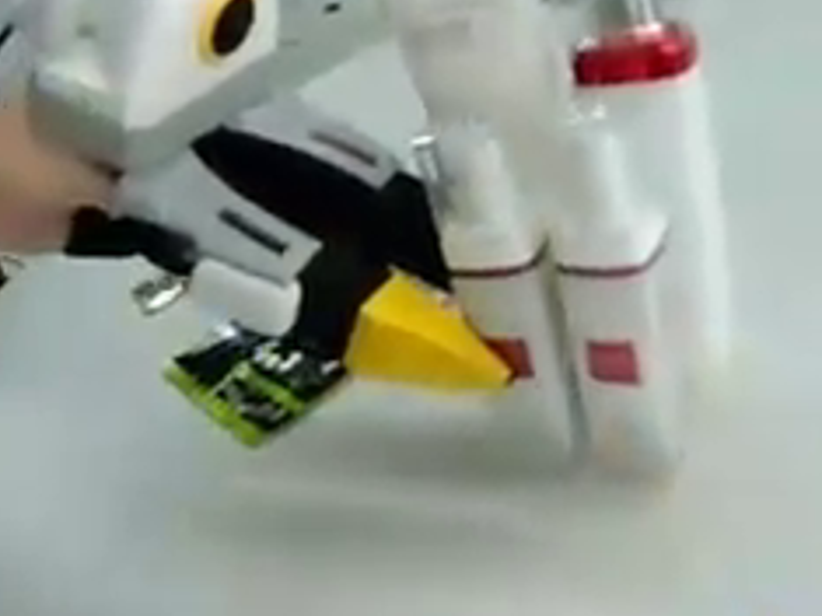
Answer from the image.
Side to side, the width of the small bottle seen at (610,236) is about 2.8 cm.
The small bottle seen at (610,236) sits 18.2 cm from the camera.
